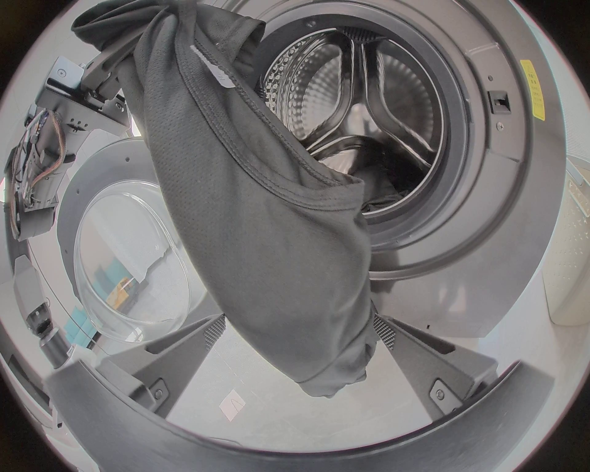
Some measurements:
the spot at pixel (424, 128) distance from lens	275 millimeters
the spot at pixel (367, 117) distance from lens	319 millimeters
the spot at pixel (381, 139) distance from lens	341 millimeters
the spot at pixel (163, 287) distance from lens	238 millimeters
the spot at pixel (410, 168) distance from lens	347 millimeters
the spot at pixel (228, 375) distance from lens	416 millimeters
